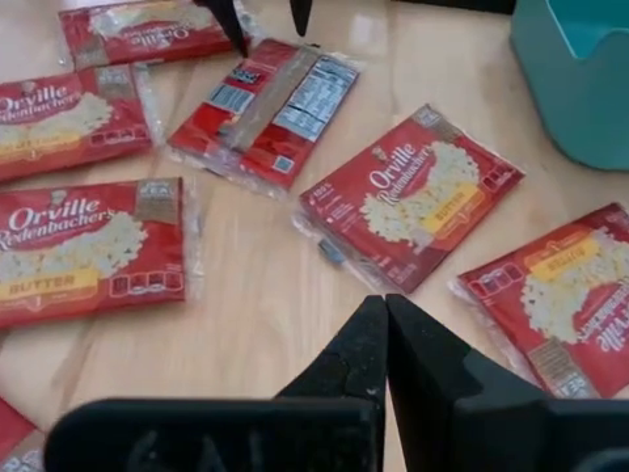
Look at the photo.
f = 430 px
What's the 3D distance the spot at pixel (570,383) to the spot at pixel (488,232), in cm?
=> 11.8
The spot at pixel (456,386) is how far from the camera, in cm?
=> 6.0
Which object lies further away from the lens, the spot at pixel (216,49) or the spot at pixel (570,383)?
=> spot at pixel (216,49)
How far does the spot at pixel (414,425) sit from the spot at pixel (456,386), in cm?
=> 2.0
